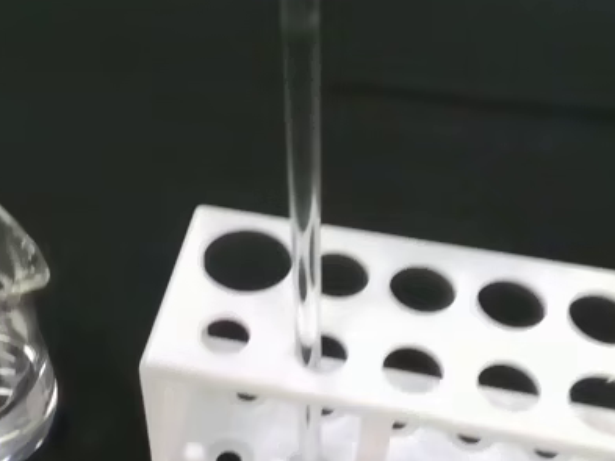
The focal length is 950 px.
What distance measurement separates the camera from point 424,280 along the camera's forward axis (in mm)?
328

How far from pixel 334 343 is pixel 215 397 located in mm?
91

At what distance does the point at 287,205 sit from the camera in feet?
1.51

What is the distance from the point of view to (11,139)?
485 mm

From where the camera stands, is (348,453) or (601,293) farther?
(348,453)

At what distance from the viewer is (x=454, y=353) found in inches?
11.77

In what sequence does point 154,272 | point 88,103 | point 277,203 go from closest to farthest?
1. point 154,272
2. point 277,203
3. point 88,103

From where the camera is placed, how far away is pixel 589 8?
0.58 m

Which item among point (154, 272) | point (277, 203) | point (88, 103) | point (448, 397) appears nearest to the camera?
point (448, 397)

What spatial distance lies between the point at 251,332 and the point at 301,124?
0.10 metres

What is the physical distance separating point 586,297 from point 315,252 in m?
0.11

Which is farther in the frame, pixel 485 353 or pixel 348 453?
pixel 348 453

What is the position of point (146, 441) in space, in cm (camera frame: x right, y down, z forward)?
(-6.3, 8.2, 37.1)

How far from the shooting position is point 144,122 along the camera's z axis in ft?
1.64

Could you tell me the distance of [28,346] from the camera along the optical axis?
351mm

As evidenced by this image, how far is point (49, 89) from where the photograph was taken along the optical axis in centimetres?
51.3

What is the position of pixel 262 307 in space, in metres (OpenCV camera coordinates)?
(-0.015, 0.025, 0.308)

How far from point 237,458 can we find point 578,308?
0.14 metres

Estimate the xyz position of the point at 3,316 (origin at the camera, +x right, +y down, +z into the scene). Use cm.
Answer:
(-10.7, 3.0, 33.3)

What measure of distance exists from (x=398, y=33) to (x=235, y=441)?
28.8cm

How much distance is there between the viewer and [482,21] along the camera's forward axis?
571 millimetres

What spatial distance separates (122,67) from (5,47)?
0.07m

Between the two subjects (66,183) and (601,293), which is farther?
(66,183)
